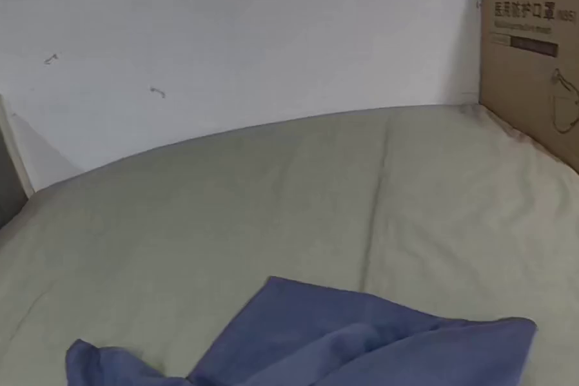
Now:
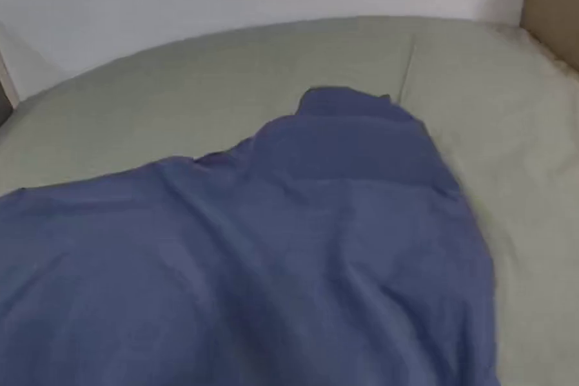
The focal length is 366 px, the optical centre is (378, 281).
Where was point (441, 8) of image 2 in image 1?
[409, 97]
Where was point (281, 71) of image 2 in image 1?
[280, 166]
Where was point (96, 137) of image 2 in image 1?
[125, 224]
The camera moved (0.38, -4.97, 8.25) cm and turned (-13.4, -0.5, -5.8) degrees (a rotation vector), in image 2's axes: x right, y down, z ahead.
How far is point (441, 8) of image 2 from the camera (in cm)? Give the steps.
Match in image 1: (409, 97)
Lens distortion: too large to triangulate
Depth by eye ~ 73.7 cm
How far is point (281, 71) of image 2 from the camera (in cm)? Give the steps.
Match in image 1: (280, 166)
Lens distortion: too large to triangulate
Depth by eye ~ 49.5 cm
